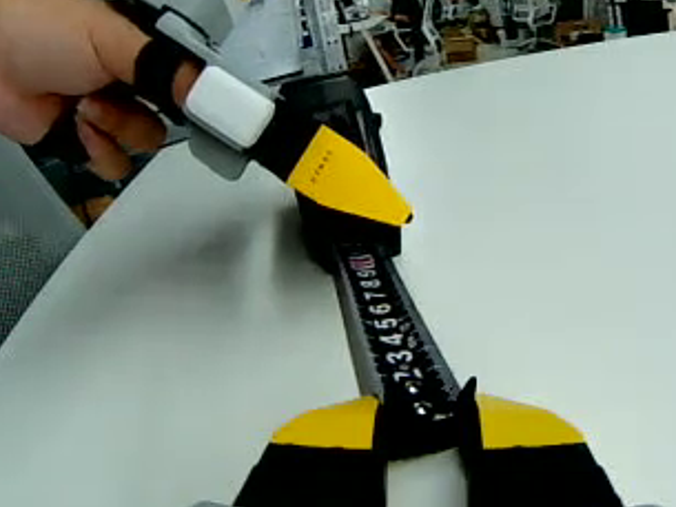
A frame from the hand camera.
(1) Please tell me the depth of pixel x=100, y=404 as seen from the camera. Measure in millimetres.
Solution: 172
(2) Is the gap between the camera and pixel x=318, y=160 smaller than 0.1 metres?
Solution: no
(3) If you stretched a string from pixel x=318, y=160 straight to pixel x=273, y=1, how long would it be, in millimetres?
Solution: 1126
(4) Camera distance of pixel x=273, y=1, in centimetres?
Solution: 111.0
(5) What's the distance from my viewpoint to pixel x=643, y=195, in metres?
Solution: 0.199
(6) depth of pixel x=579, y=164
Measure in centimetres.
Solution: 24.9
